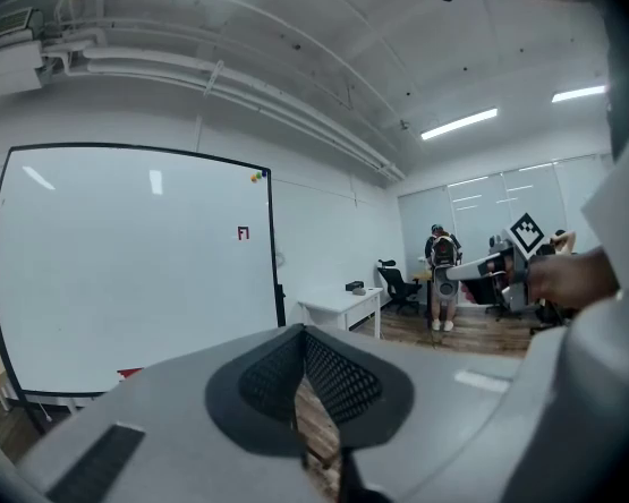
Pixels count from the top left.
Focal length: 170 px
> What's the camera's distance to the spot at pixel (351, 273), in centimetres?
266.2 cm, roughly.
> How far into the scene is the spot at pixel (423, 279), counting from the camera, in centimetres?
It's about 262.8 cm away.
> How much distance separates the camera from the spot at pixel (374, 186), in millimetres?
I'd say 3459 mm.
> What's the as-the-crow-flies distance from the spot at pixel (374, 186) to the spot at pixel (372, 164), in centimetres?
About 79.8 cm apart.
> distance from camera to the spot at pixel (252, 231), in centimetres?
Depth: 71.1 cm.
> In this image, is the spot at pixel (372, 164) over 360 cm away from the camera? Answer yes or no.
No
